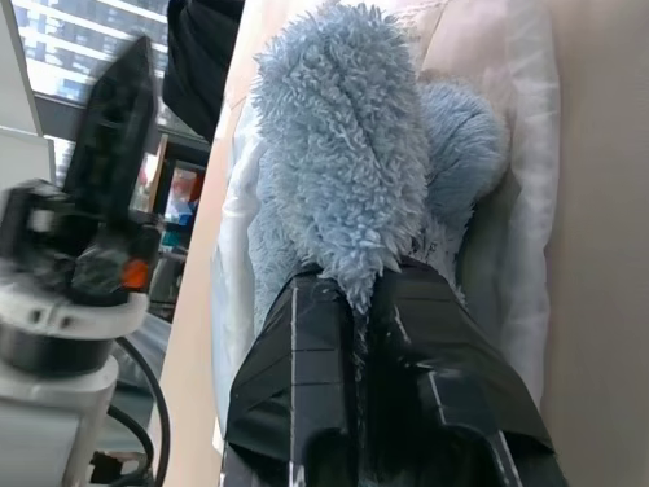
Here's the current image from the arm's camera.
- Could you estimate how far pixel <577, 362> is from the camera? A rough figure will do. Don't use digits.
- Ten centimetres
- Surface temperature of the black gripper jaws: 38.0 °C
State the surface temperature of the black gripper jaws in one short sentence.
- The surface temperature of the black gripper jaws is 38.0 °C.
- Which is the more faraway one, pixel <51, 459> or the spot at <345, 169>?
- Pixel <51, 459>
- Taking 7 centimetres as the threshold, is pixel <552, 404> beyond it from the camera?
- Yes
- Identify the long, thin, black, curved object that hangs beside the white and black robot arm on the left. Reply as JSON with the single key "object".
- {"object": "cable"}
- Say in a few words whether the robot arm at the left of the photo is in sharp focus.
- No, it's blurry.
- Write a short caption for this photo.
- Black gripper holding fluffy blue fabric
